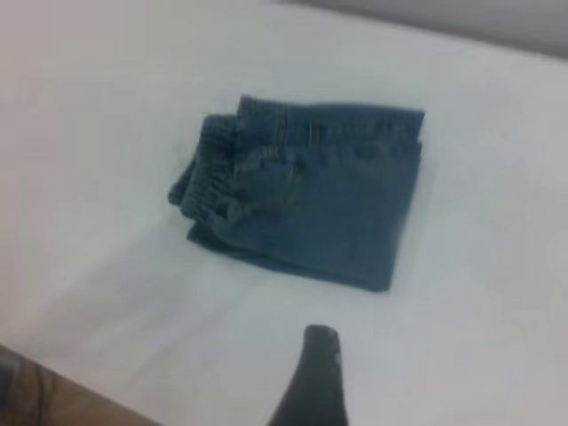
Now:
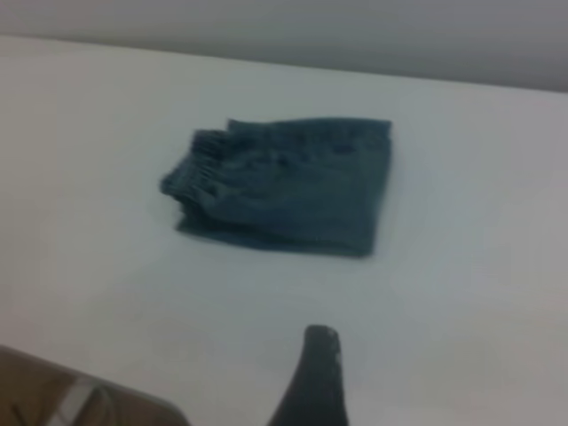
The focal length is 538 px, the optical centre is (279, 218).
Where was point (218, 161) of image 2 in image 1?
[230, 163]
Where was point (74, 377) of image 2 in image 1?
[95, 410]
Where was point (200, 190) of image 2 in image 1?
[210, 208]
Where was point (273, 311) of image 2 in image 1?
[286, 345]
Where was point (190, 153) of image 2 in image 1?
[199, 152]
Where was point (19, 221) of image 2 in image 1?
[30, 216]
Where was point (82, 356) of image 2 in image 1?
[102, 379]
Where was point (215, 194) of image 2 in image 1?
[226, 216]
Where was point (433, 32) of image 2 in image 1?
out of view
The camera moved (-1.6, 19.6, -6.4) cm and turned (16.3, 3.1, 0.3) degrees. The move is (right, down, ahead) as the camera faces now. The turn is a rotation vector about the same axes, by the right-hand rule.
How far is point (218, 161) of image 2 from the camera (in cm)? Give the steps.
Same point in image 1: (230, 163)
Lens distortion: small
Without the rotation = (230, 163) rotated by (-16.3, -3.1, -0.3) degrees = (200, 318)
Shift in y = 318 - 161 = 157 px
Pixels from centre = 318 - 218 = 100 px
Depth = (focal length × move down - pixels from centre × move ahead) / shift = (538 × 19.6 - 100 × (-6.4)) / 157 = (10544.8 - (-640)) / 157 = 11184.8 / 157 = 71.2 cm
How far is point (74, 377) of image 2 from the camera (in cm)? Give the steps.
Same point in image 1: (95, 410)
Lens distortion: small
Without the rotation = (95, 410) rotated by (-16.3, -3.1, -0.3) degrees = (29, 617)
Shift in y = 617 - 377 = 240 px
Pixels from centre = 617 - 218 = 399 px
Depth = (focal length × move down - pixels from centre × move ahead) / shift = (538 × 19.6 - 399 × (-6.4)) / 240 = (10544.8 - (-2553.6)) / 240 = 13098.4 / 240 = 54.6 cm
